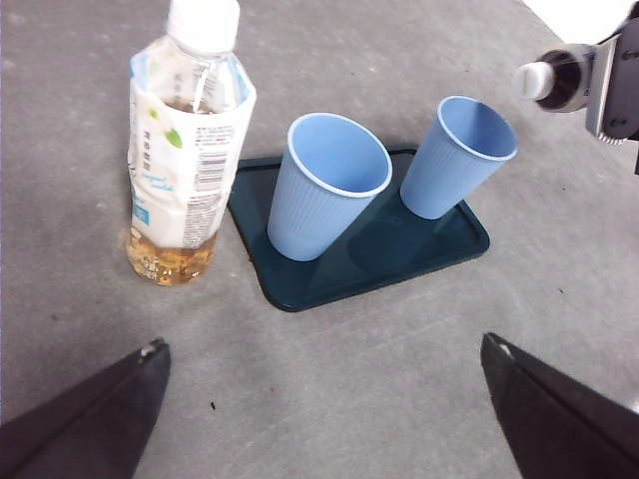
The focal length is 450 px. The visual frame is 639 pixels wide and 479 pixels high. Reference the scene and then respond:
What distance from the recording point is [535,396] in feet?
0.308

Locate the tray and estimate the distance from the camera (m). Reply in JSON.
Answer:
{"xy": [368, 254], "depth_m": 0.435}

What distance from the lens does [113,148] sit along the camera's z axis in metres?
0.404

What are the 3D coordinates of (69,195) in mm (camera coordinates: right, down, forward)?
(-205, -36, 364)

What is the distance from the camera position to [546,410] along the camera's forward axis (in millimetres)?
91

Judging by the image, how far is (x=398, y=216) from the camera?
48.0 cm

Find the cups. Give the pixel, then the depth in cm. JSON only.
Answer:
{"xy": [324, 185], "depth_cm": 30.9}

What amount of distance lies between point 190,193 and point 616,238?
0.573 meters

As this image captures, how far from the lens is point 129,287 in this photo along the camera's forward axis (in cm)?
33.8

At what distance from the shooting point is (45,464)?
76mm

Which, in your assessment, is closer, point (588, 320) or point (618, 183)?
point (588, 320)

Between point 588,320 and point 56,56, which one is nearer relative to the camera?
point 56,56

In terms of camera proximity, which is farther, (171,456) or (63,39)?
(63,39)

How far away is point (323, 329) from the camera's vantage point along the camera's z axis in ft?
1.231

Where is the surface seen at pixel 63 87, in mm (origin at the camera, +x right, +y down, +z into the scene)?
(-245, -143, 424)

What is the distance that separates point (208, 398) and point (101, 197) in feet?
0.613

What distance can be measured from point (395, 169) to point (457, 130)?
0.286ft

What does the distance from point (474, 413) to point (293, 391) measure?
0.517 feet

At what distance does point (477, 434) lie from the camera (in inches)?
14.56
